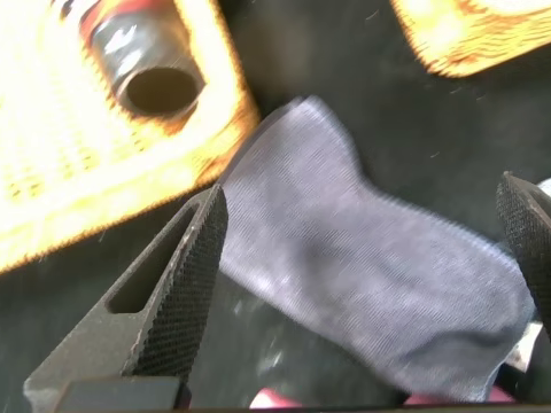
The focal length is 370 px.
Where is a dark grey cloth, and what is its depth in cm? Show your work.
Location: (380, 274)
Opposite edges: (237, 162), (508, 352)
Apparent size = sqrt((508 - 237)^2 + (352 - 162)^2) = 331 px
Real size ≈ 16.8 cm
Depth = focal length * real size / apparent size = 370 * 16.8 / 331 = 18.8 cm
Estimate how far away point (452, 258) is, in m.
0.19
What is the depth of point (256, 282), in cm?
19.1
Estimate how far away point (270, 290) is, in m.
0.19
